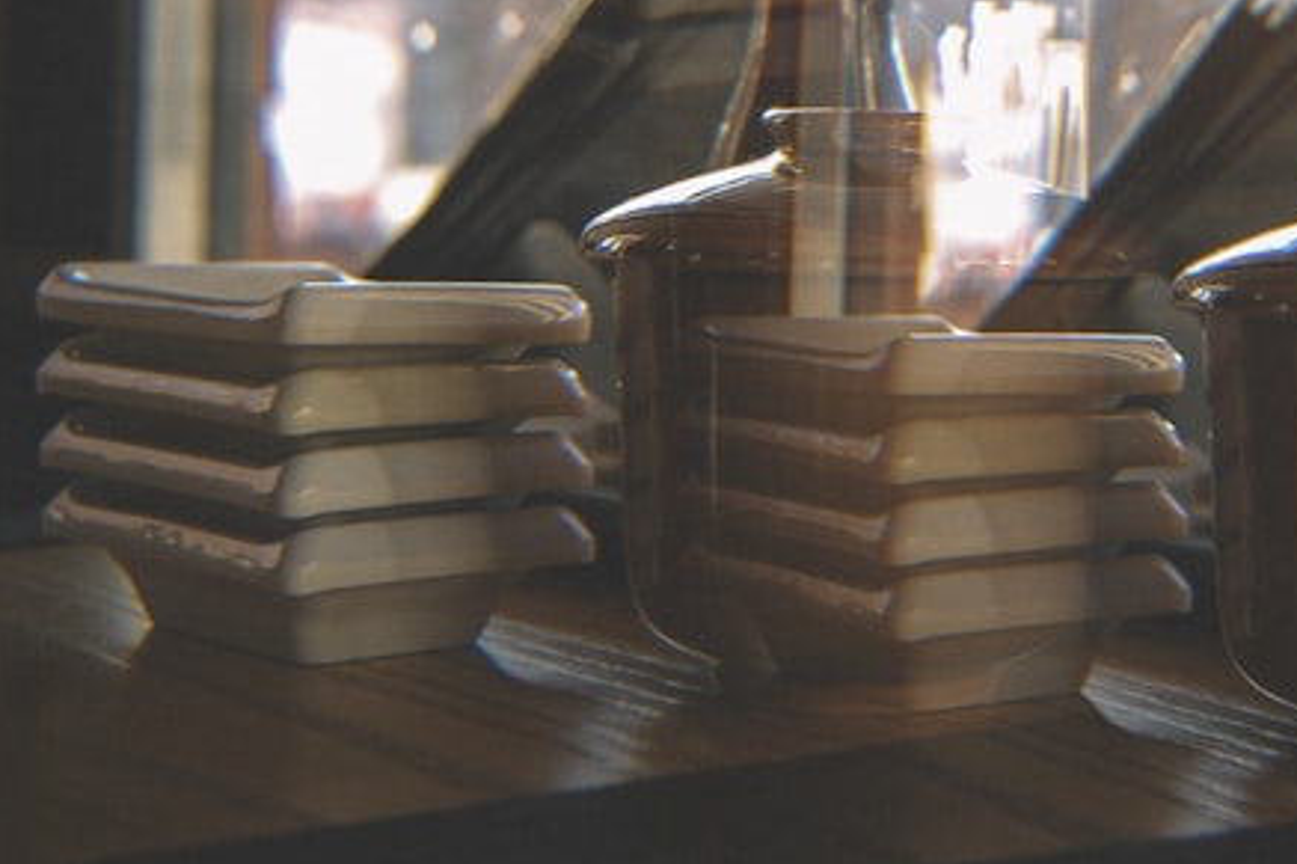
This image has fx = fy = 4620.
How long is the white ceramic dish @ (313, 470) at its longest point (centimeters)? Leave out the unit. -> 10.4
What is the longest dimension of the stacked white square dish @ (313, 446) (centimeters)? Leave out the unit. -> 10.5
